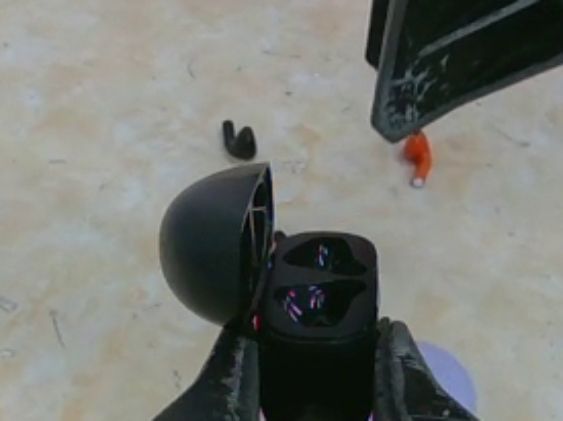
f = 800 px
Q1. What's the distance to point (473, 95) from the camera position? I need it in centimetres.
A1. 25.8 centimetres

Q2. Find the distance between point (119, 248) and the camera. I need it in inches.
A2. 14.2 inches

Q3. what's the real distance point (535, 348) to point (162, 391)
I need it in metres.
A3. 0.156 metres

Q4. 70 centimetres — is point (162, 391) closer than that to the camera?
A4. yes

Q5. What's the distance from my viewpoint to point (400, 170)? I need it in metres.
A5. 0.412 metres

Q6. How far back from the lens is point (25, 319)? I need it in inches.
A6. 13.0 inches

